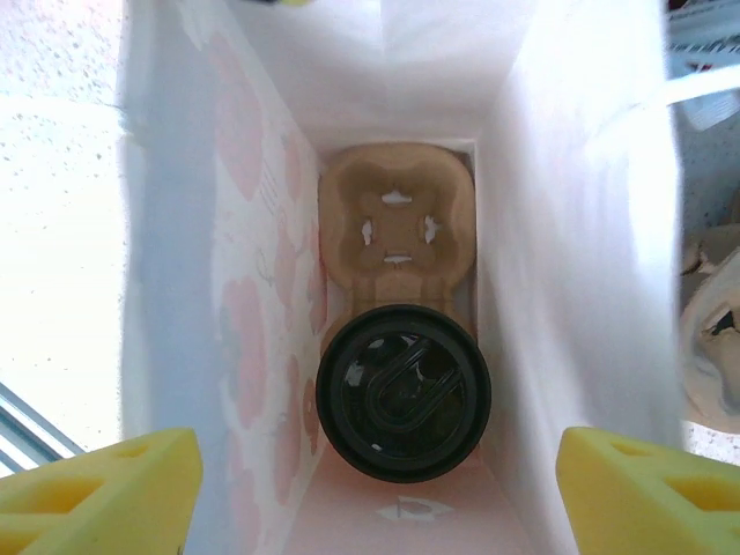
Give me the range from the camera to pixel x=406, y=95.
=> 21.8cm
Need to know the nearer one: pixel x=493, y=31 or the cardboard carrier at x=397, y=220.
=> pixel x=493, y=31
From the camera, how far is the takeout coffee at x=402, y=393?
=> 22.4cm
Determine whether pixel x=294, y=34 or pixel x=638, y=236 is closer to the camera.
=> pixel x=638, y=236
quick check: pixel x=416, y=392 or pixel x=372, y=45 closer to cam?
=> pixel x=372, y=45
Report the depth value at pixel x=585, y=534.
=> 8.3cm
